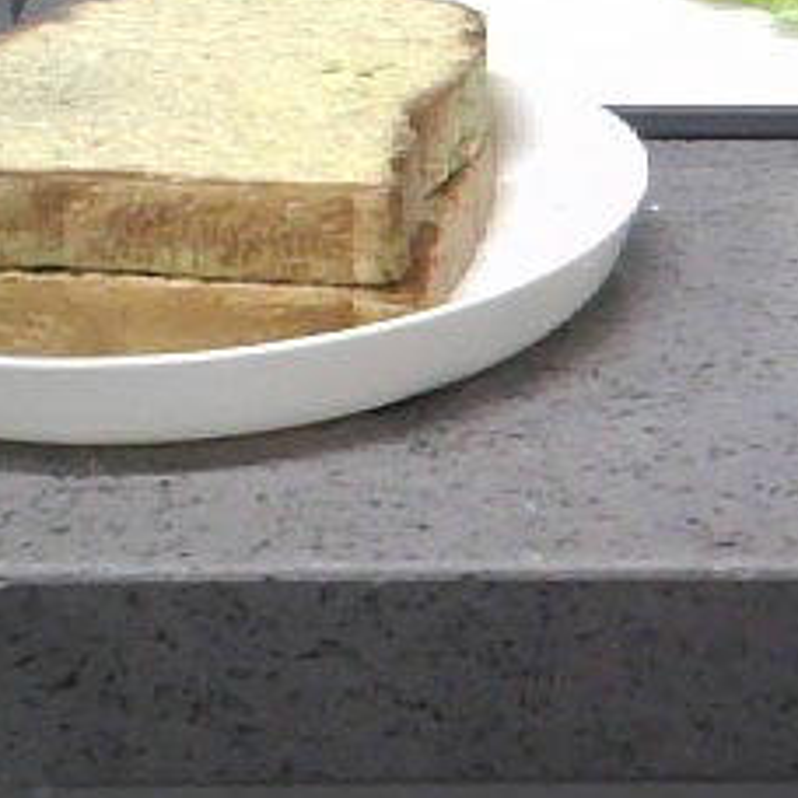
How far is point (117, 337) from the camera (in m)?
0.303
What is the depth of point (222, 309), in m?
0.299
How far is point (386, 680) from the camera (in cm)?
26.6
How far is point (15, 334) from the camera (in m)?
0.304
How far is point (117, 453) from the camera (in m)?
0.287
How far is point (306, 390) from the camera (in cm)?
28.5
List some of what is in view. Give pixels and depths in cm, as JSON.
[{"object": "white round plate", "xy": [568, 187], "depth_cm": 39.8}]
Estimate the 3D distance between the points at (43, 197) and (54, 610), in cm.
7.9
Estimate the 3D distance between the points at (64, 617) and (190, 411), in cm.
3.8
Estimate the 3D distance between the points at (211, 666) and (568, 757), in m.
0.057
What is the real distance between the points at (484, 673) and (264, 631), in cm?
3.4
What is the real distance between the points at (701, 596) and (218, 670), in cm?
7.5
